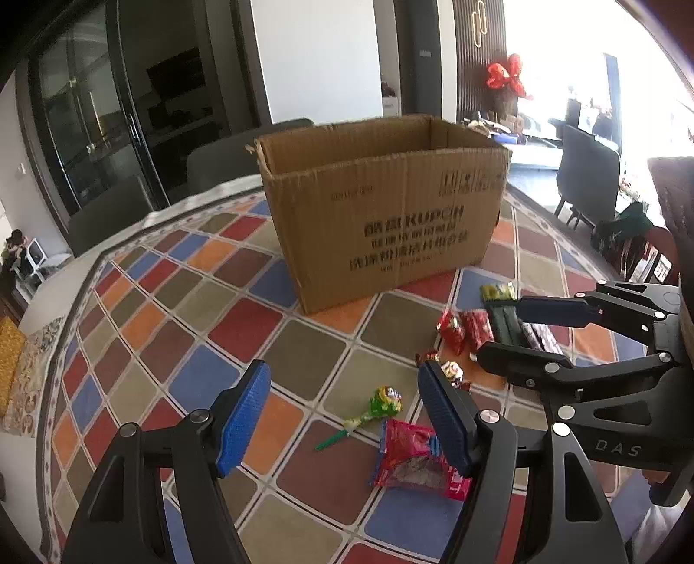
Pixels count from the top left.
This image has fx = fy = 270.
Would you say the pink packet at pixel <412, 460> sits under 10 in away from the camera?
yes
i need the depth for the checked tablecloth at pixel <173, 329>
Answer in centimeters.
27.7 cm
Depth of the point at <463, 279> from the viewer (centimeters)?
28.6 cm
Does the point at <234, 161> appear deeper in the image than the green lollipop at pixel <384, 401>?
yes
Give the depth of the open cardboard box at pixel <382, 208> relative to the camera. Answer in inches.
7.9 in
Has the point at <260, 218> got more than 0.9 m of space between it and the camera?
no
